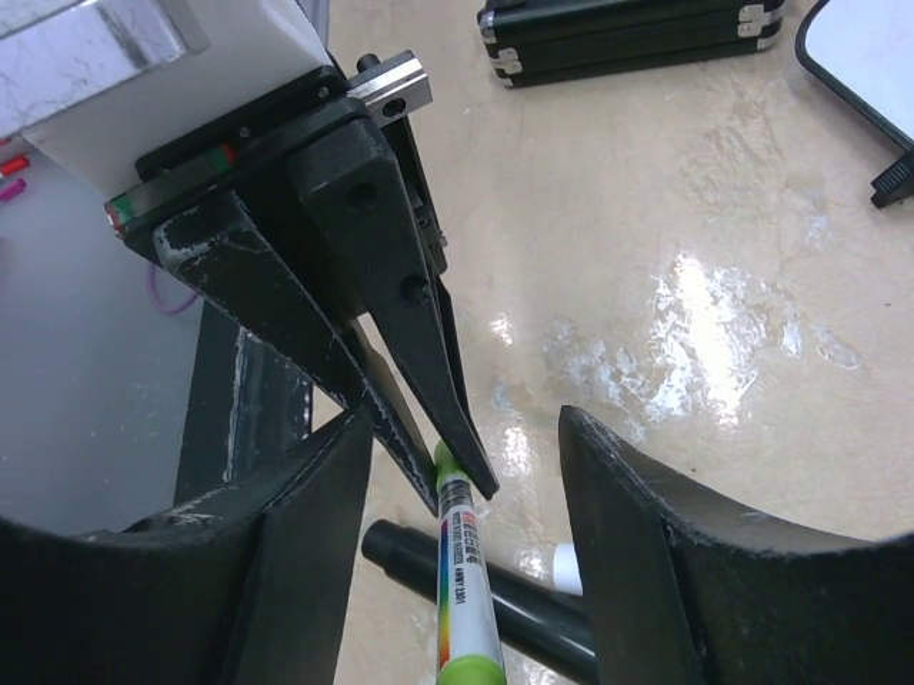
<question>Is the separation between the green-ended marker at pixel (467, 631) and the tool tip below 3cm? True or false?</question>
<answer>false</answer>
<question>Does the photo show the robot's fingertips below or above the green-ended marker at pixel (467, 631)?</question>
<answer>above</answer>
